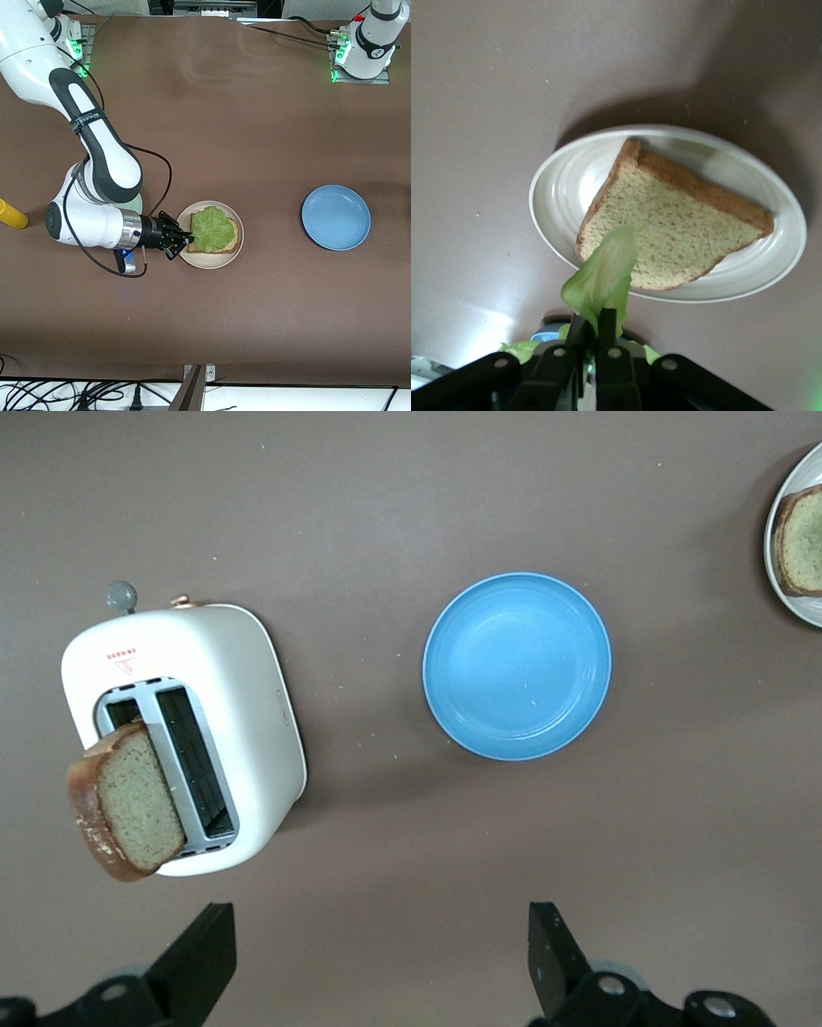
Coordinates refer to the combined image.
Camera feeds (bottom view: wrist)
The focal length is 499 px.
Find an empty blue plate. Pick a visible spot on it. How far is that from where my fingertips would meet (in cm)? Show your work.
Where the fingertips would meet: at (384, 912), depth ≈ 16.4 cm
Empty blue plate: at (518, 665), depth ≈ 53.8 cm
Ahead = object depth - fingertip depth = 53.8 - 16.4 = 37.4 cm
Right of the fingertips ≈ 12.3 cm
Down from the fingertips ≈ -12.6 cm
Total distance = sqrt(ahead^2 + right^2 + down^2) = sqrt(37.4^2 + 12.3^2 + (-12.6)^2) = 41.3 cm
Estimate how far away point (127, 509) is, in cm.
50.0
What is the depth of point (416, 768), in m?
0.571
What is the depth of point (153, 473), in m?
0.492
